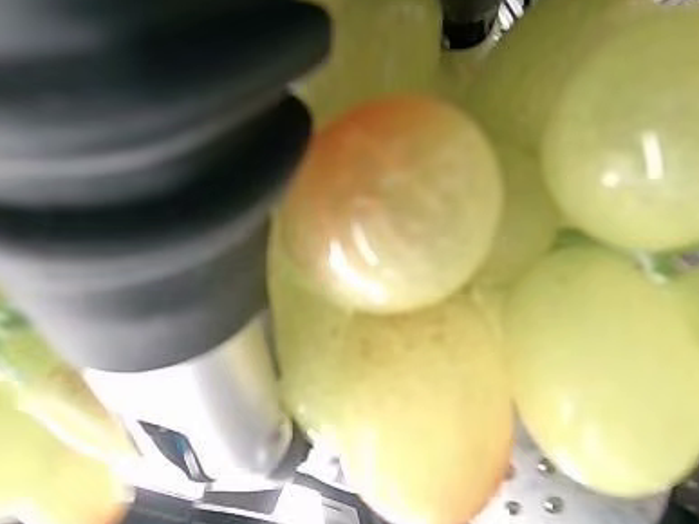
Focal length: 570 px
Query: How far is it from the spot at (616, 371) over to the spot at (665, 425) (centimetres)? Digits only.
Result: 1.0
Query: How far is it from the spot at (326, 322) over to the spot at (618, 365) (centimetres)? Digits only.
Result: 4.2
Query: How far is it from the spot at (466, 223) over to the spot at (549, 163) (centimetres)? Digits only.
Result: 1.7
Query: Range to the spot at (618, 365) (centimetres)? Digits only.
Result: 7.5
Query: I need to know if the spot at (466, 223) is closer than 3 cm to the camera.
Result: no
